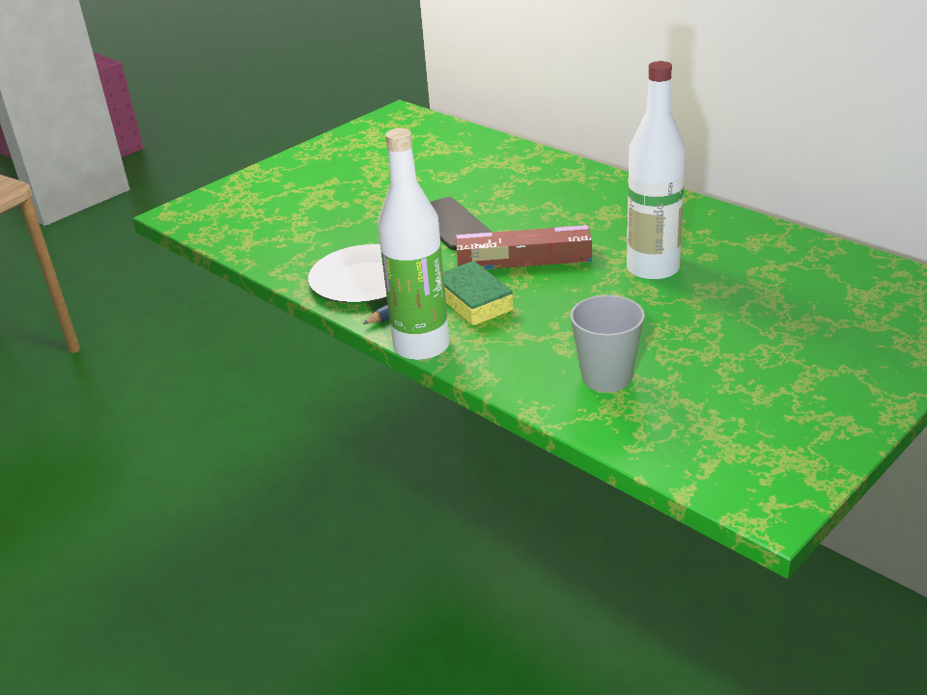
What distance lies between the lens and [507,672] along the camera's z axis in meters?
1.852

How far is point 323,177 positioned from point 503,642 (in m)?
0.876

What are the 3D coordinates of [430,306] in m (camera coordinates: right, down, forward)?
(-0.042, -0.052, 1.379)

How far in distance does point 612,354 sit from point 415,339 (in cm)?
26.5

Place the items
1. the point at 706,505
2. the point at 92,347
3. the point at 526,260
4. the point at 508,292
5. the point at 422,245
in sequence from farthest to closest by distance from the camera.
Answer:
the point at 92,347
the point at 526,260
the point at 508,292
the point at 422,245
the point at 706,505

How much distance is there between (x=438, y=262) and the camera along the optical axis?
4.468 feet

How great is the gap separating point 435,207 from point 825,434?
76.5 cm

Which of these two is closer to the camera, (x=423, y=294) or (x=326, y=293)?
(x=423, y=294)

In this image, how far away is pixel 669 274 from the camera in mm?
1545

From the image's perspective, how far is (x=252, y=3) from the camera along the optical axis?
516.1cm

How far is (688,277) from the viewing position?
60.65 inches

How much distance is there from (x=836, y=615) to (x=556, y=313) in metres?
0.849

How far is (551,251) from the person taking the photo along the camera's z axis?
158.3cm

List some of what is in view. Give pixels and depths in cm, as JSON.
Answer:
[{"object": "bottle", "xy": [656, 183], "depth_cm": 145.9}, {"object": "sponge", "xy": [476, 293], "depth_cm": 148.0}]

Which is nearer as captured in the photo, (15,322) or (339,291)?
(339,291)

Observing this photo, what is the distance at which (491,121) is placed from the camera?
7.044 ft

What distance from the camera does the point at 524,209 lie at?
5.722ft

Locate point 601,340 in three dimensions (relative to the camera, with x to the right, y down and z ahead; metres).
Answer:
(0.162, -0.009, 1.277)
